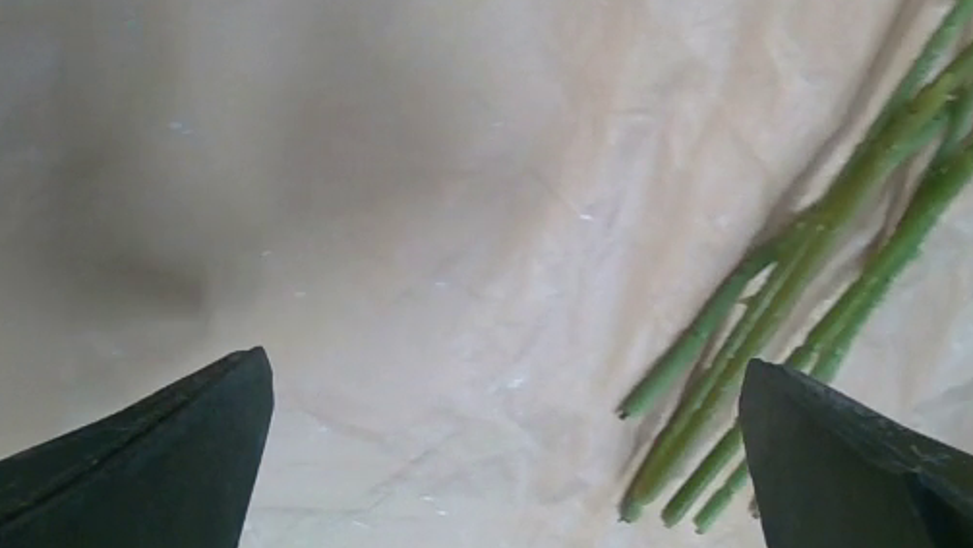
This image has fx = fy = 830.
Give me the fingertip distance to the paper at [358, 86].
6.1 centimetres.
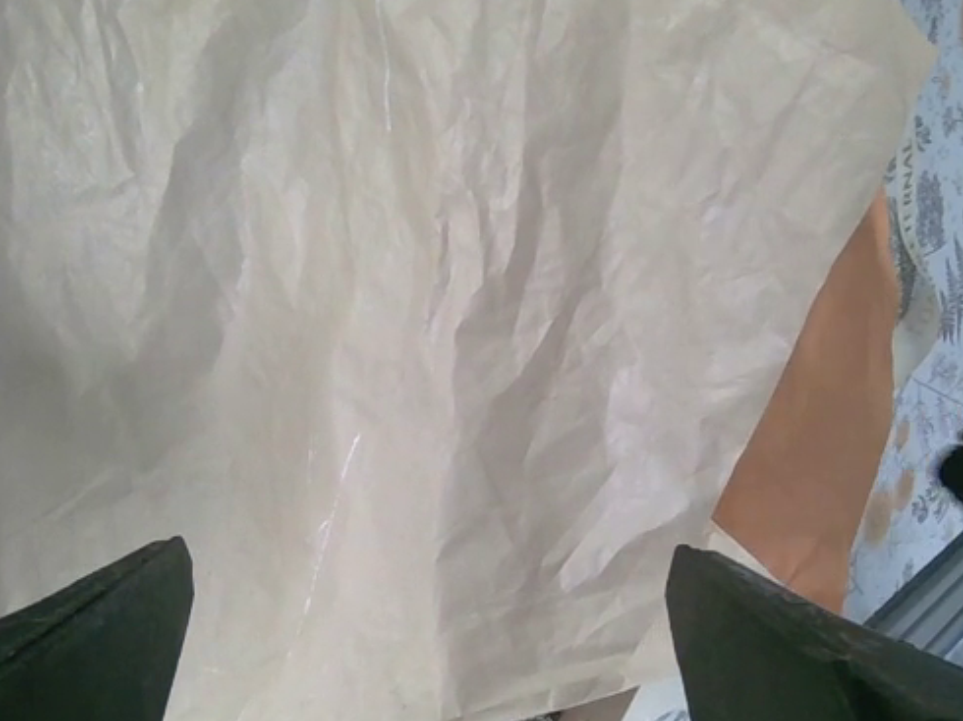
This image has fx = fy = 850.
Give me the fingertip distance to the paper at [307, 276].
6.4 centimetres.
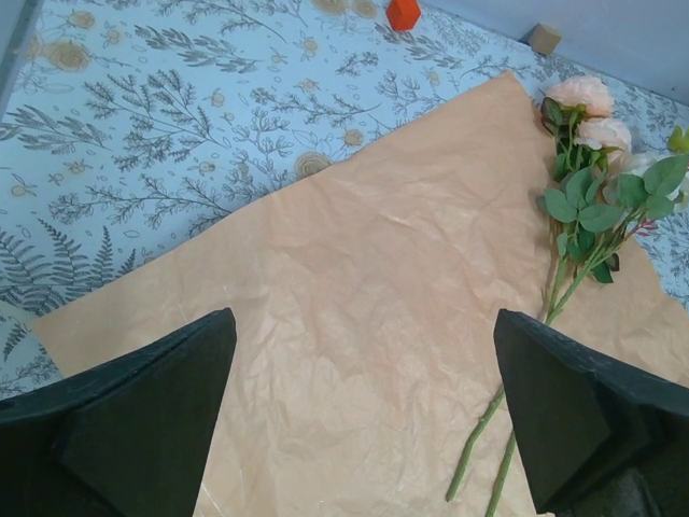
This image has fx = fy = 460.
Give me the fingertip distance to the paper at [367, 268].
26.4 centimetres.
